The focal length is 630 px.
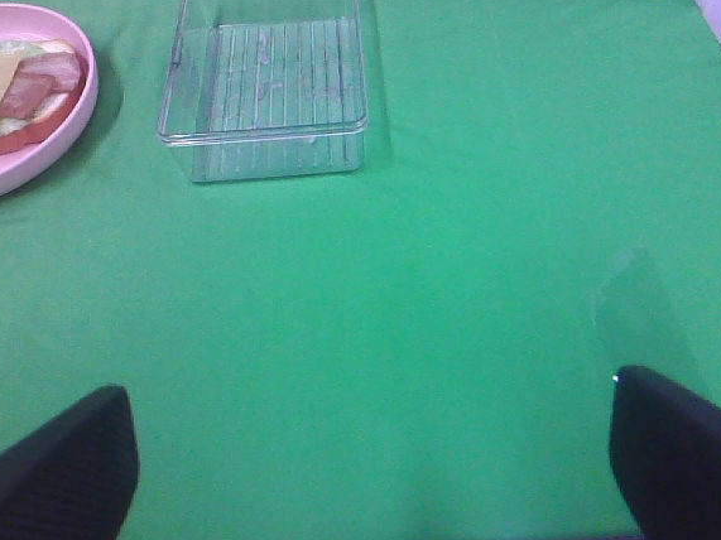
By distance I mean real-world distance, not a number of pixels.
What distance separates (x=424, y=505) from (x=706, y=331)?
0.18 metres

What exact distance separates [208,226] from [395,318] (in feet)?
0.46

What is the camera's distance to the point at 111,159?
1.471 feet

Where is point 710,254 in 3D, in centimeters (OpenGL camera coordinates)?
(20.9, 1.0, -37.9)

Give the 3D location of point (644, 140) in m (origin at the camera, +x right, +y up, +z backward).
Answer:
(0.194, 0.088, -0.431)

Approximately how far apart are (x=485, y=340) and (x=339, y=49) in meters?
0.27

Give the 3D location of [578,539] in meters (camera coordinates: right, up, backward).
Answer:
(0.102, -0.125, -0.299)

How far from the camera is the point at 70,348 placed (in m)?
0.37

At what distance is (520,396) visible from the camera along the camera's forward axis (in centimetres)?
33.7

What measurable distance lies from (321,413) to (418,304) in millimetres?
85

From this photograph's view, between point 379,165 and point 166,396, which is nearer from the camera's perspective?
point 166,396

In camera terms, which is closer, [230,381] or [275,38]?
[230,381]

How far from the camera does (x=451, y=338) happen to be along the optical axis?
35.8 cm

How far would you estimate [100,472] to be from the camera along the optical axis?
10.6 centimetres

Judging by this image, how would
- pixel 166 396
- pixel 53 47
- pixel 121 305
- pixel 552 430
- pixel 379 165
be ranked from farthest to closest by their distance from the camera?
pixel 53 47, pixel 379 165, pixel 121 305, pixel 166 396, pixel 552 430

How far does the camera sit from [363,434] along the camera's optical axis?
1.086 feet

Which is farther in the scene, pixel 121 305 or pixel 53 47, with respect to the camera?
pixel 53 47

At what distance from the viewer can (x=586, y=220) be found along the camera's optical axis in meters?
0.40

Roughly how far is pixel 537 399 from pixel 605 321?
2.51 inches

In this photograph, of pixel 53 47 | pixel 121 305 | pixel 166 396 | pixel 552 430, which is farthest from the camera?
pixel 53 47

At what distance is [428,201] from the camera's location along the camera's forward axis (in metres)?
0.41

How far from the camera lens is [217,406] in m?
0.34

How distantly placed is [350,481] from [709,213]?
273 mm
